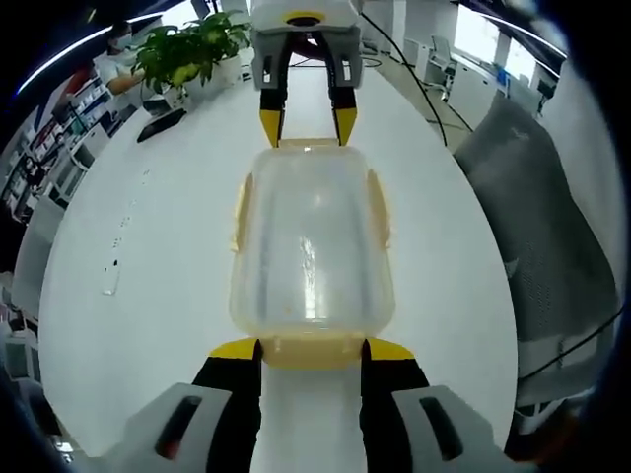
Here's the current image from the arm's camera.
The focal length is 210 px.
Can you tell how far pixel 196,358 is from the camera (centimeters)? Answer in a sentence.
The estimated depth of pixel 196,358 from the camera is 16.9 cm.
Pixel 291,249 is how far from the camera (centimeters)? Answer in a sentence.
The range from the camera to pixel 291,249 is 20.9 cm.
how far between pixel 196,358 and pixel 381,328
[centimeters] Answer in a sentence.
A straight line from pixel 196,358 to pixel 381,328 would be 19.0 cm long.
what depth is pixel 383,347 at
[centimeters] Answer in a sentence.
Along the camera's viewing axis, pixel 383,347 is 9.4 cm out.
